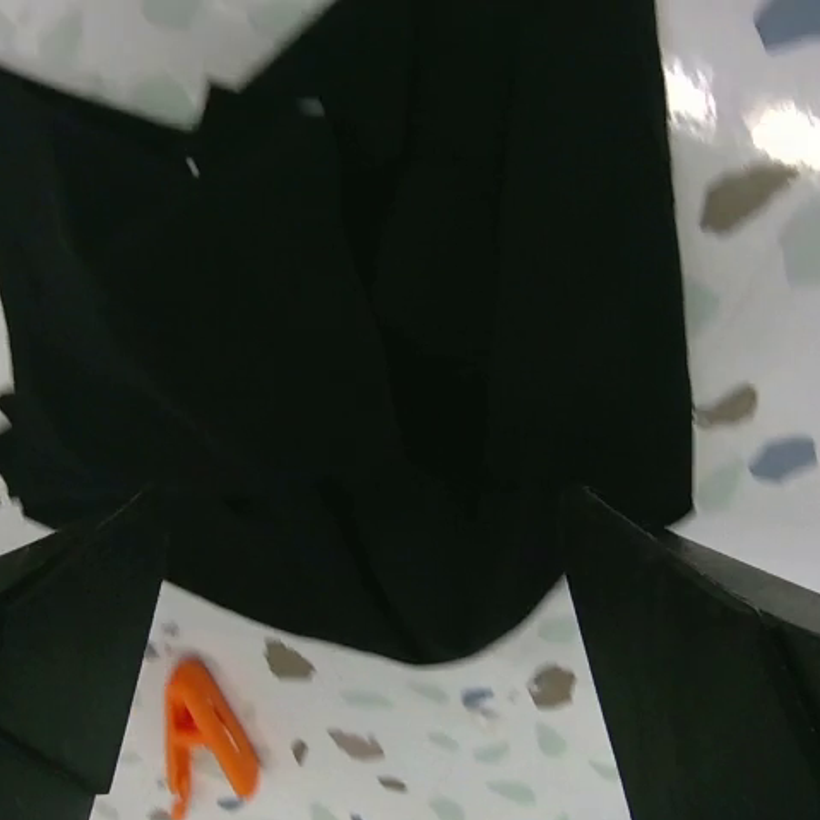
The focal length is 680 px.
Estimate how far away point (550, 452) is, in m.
0.165
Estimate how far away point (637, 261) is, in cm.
14.5
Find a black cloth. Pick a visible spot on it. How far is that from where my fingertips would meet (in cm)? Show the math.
Where the fingertips would meet: pixel (363, 502), depth ≈ 14.9 cm
Black cloth: pixel (365, 320), depth ≈ 15.8 cm
Ahead = object depth - fingertip depth = 15.8 - 14.9 = 0.9 cm
Right of the fingertips ≈ 0.0 cm
Down from the fingertips ≈ -4.1 cm
Distance = √(ahead² + right² + down²) = √(0.9² + 0.0² + (-4.1)²) = 4.2 cm
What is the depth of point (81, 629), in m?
0.104
